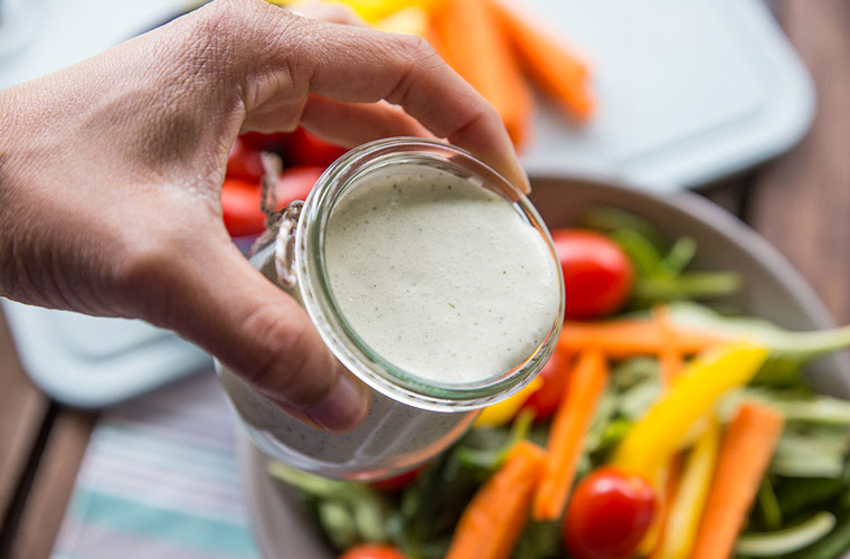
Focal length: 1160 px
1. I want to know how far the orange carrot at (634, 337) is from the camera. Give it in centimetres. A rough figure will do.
45
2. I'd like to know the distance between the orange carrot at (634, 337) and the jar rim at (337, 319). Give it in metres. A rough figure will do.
0.20
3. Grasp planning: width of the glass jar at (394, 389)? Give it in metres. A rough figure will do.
0.09
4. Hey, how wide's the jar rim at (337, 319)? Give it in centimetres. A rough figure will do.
7
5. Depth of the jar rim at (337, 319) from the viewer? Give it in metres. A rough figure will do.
0.28
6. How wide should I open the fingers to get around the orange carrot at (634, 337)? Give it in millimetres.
13
